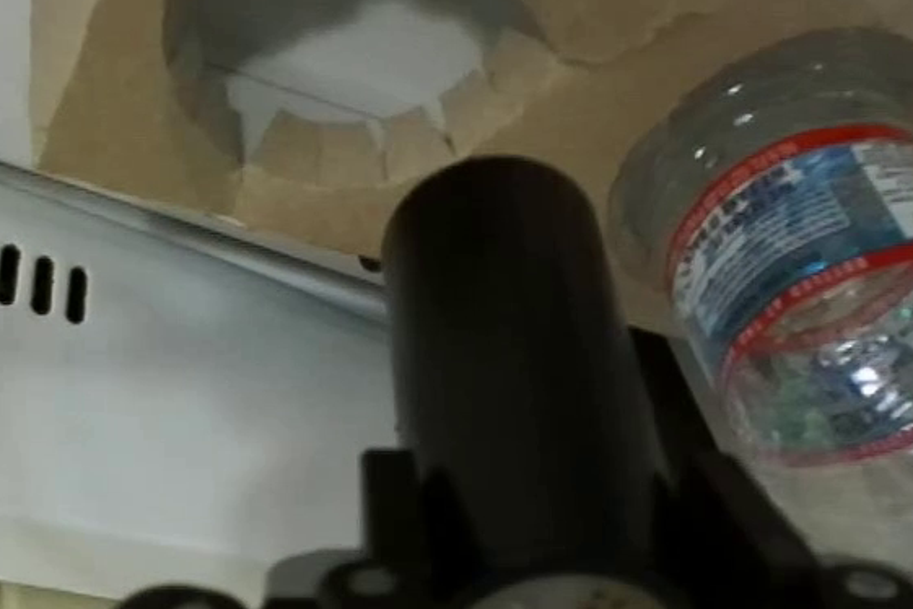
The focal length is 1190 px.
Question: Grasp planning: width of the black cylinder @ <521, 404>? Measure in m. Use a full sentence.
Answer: Side to side, the width of the black cylinder @ <521, 404> is about 0.035 m.

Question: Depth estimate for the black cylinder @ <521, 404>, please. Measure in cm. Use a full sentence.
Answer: Seen from the camera, the black cylinder @ <521, 404> lies at a depth of 16.2 cm.

